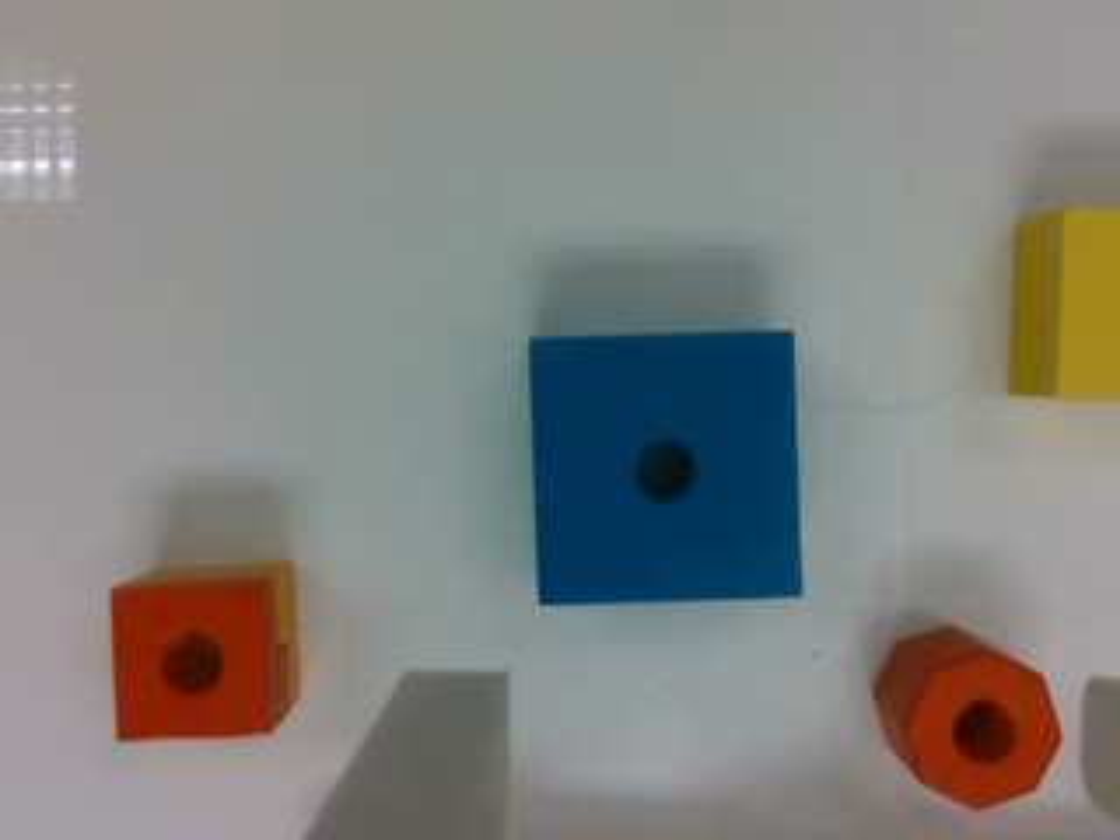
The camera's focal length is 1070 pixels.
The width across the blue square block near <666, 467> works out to 0.07 metres.
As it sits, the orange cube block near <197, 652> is 0.03 metres tall.
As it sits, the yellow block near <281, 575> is 0.02 metres tall.
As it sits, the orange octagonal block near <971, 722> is 0.03 metres tall.
